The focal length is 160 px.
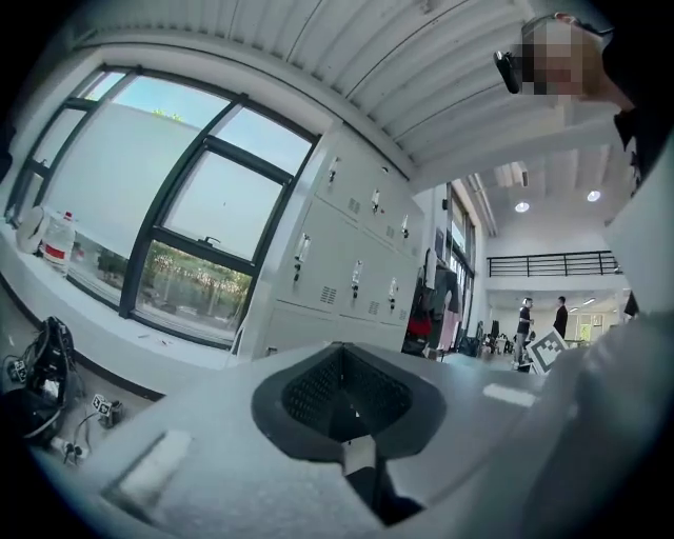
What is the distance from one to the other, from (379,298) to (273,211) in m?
1.056

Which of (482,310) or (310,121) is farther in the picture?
(482,310)

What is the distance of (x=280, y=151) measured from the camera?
4.224 ft

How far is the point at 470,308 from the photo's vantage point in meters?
4.386

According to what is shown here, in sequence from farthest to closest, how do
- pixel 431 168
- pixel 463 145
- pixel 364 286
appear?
pixel 431 168, pixel 463 145, pixel 364 286

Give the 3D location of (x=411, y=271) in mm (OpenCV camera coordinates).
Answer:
(477, 48, 1021)

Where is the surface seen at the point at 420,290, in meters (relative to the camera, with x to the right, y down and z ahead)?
(0.876, 0.286, 1.622)

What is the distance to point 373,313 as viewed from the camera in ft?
2.646

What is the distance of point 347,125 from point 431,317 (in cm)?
225.1

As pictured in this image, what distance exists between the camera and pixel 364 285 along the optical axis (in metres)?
0.776

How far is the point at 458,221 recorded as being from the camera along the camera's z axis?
4131mm

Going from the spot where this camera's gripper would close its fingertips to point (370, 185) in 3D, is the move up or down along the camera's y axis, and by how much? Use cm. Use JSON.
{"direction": "up", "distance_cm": 48.6}

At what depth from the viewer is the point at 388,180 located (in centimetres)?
91.5

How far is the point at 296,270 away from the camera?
0.582m

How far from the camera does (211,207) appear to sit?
0.972 m

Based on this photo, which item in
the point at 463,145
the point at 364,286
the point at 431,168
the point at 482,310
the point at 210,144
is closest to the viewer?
the point at 364,286

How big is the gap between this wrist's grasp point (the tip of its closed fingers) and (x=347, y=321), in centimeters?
63.6

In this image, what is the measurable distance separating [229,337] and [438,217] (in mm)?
3118

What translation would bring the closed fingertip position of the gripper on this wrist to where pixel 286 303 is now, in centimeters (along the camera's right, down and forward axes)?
(-20.3, 9.2, 44.6)

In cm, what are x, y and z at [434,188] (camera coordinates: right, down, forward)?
(161.1, -128.9, 235.8)

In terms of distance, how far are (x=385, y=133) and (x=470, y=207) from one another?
473.7 centimetres

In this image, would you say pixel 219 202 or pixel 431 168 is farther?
pixel 431 168

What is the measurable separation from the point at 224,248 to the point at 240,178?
0.589m

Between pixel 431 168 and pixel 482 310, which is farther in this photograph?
pixel 482 310

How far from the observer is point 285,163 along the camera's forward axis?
131.4 cm

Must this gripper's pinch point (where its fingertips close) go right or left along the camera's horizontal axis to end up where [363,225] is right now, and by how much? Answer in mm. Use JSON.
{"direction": "right", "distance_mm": 110}

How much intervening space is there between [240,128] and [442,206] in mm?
3115
